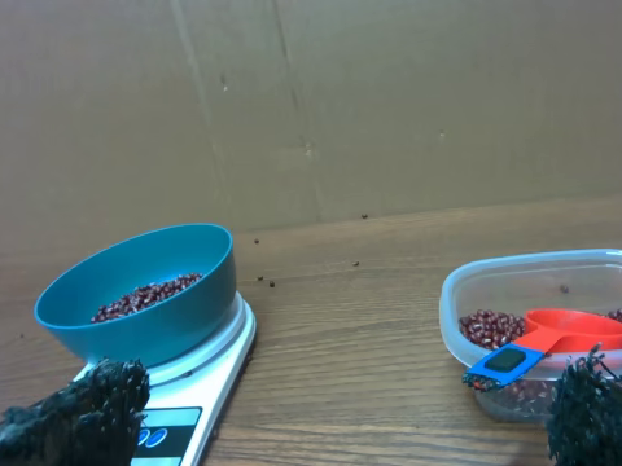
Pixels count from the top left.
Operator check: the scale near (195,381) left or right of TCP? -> left
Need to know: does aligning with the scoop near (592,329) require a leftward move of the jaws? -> no
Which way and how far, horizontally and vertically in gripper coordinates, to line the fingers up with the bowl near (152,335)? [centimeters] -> left 15.5 centimeters / down 13.4 centimeters
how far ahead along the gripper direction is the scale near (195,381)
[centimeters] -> approximately 18.9 centimeters
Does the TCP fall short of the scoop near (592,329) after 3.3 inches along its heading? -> yes
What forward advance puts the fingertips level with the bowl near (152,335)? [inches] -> approximately 7.2 inches
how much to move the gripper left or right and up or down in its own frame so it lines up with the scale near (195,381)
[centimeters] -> left 13.2 centimeters / down 18.4 centimeters
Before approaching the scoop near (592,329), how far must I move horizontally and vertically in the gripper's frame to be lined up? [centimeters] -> right 16.0 centimeters / down 10.6 centimeters
